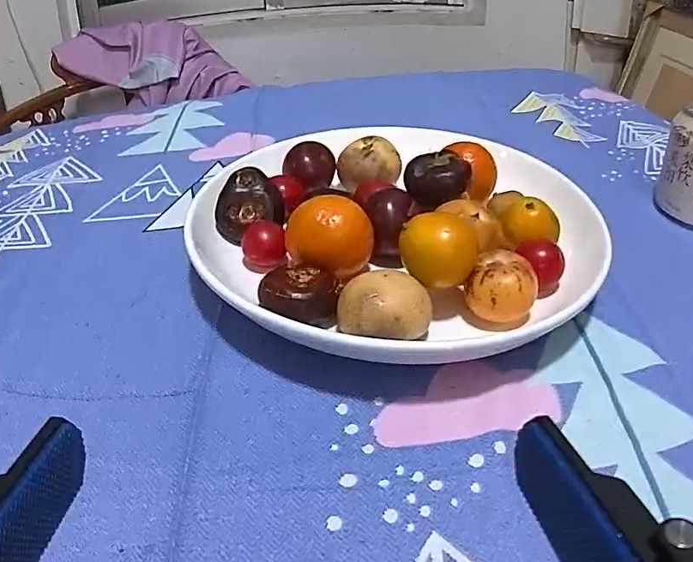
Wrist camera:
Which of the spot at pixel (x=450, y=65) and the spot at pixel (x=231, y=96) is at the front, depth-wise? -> The nearer one is the spot at pixel (x=231, y=96).
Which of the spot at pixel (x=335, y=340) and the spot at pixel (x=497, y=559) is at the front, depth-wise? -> The nearer one is the spot at pixel (x=497, y=559).
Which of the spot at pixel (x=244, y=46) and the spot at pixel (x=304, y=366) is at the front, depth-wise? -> The nearer one is the spot at pixel (x=304, y=366).
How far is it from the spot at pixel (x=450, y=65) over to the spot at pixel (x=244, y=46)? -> Roughly 580 mm.
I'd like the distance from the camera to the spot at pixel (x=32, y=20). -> Roughly 1106 mm from the viewpoint.
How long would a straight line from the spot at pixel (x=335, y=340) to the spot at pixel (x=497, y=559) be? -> Just about 111 mm.
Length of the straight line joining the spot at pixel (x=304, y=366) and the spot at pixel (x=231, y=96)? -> Around 421 mm.
